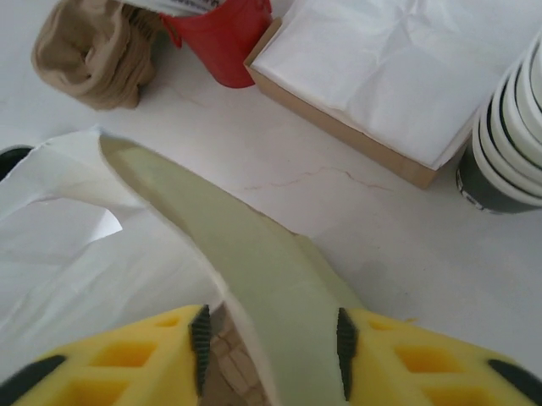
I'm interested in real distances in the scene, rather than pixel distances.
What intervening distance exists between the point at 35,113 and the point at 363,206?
47.2cm

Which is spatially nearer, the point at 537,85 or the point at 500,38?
the point at 537,85

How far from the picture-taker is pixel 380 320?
81mm

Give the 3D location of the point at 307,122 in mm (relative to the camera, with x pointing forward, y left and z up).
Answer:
(355, -41, 86)

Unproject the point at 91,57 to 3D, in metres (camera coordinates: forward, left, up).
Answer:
(0.390, 0.211, 0.172)

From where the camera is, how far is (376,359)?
0.064 m

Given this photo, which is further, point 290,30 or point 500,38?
point 290,30

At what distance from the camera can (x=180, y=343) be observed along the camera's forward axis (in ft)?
0.225

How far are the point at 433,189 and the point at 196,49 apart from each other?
0.873 ft

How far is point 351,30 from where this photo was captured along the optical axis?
12.31 inches

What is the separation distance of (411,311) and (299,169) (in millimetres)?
170

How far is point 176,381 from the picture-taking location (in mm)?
65

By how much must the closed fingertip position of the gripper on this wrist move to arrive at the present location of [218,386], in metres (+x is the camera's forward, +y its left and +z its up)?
(0.201, 0.047, -0.131)

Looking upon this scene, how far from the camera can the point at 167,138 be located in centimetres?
40.2

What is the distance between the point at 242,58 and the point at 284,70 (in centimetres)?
5.0

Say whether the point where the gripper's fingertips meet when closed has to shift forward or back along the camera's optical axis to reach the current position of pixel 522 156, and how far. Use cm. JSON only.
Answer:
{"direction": "forward", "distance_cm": 7.4}

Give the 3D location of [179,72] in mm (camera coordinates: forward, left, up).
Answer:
(417, 114, 165)

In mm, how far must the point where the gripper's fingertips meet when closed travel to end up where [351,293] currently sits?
229

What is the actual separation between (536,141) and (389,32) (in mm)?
194

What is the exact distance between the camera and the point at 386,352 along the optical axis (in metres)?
0.067

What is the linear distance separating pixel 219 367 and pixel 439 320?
0.196 m

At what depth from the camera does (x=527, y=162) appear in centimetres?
16.7

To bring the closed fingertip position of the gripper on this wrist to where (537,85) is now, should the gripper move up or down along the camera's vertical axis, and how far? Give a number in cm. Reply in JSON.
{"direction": "up", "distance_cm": 8.2}

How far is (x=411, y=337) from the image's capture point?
0.072 meters

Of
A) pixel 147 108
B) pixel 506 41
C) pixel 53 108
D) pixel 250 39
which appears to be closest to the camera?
pixel 506 41

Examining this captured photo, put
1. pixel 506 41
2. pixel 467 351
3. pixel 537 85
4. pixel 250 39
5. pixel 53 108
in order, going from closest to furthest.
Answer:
pixel 467 351
pixel 537 85
pixel 506 41
pixel 250 39
pixel 53 108

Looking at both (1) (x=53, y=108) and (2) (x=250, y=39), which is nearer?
(2) (x=250, y=39)
